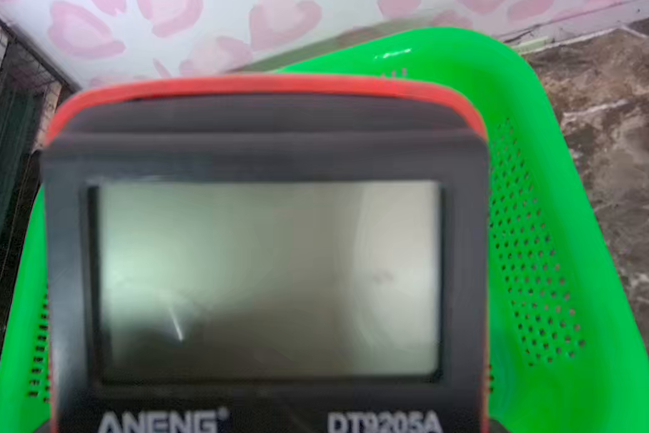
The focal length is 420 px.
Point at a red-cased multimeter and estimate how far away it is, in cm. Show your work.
Location: (267, 212)
Edge pixels: (50, 326), (486, 326)
Span in pixels = 486 - 50 = 436 px
Actual span ~ 6.8 cm
Depth = focal length * actual span / span in pixels = 420 * 6.8 / 436 = 6.6 cm
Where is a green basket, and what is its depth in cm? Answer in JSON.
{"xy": [570, 370], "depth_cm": 21.6}
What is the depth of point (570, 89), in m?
0.333
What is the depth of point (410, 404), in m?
0.066
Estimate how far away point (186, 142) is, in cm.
6.5
